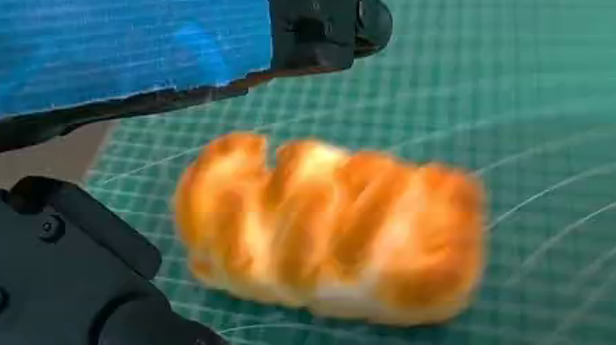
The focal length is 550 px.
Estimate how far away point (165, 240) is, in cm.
23.9
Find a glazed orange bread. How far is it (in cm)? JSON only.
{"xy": [364, 236], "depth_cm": 17.7}
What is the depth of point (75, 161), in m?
0.278
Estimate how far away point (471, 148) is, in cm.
24.1
